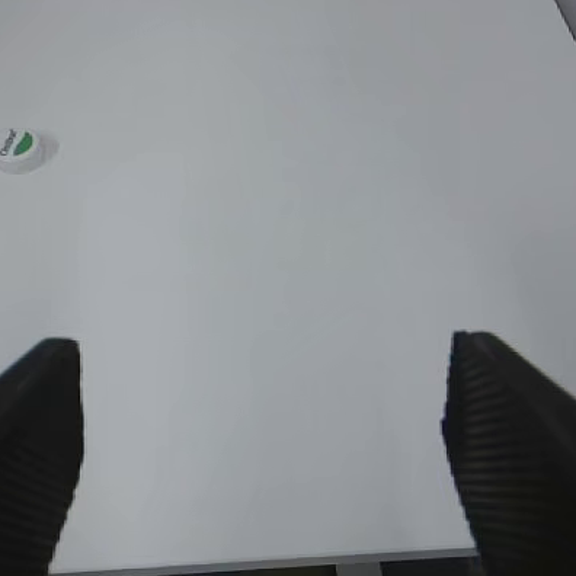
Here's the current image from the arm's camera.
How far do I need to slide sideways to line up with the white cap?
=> Left 150 millimeters
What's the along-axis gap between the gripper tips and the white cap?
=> 330 millimeters
